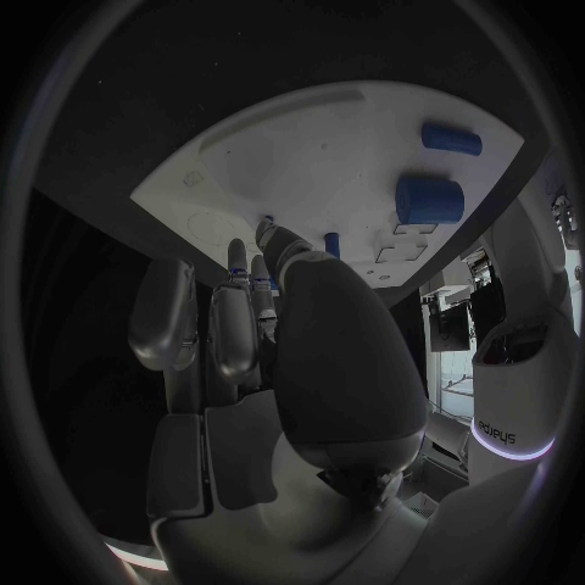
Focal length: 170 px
- Is point (433, 272) in excess of 70 centimetres from the lens? Return JSON.
- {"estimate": false}
- What distance separates point (430, 289) from the camera, in centimetres? Return JSON.
- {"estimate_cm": 135.6}
- For point (430, 230) and point (212, 120), whose distance to the camera is larger? Return JSON.
- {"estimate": "point (430, 230)"}
- Point (396, 182) and point (385, 283): which of them is farther from the lens? Return JSON.
- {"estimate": "point (385, 283)"}
- From this vantage point, how far off is point (243, 168), in centimetres? Return JSON.
- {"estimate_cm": 10.0}
- How far is point (433, 272) from point (430, 289), in centimetres? Return JSON.
- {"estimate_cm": 155.5}
